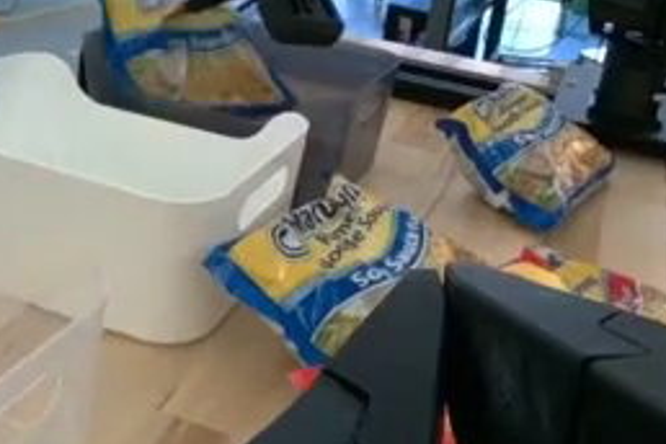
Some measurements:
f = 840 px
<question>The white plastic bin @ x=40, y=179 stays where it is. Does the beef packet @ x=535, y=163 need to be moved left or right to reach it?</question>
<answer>Left.</answer>
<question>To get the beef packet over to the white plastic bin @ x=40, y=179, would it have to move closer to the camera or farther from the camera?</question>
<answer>Closer.</answer>
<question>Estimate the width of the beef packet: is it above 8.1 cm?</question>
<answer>Yes.</answer>
